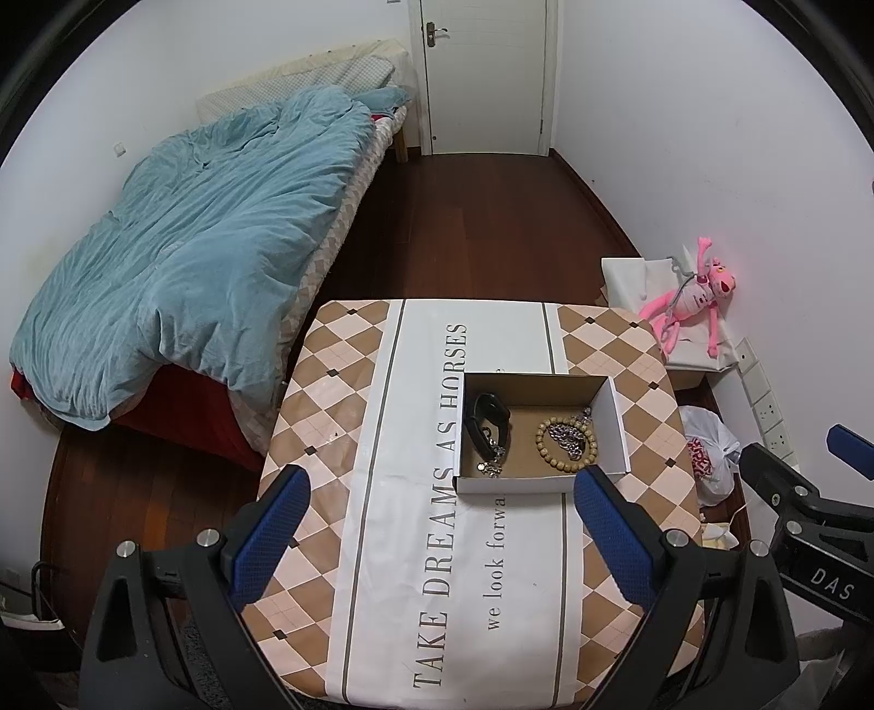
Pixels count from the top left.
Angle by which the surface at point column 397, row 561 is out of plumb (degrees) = 90
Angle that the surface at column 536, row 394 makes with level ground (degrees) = 88
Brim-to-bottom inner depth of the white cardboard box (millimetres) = 69
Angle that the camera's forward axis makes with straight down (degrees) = 38
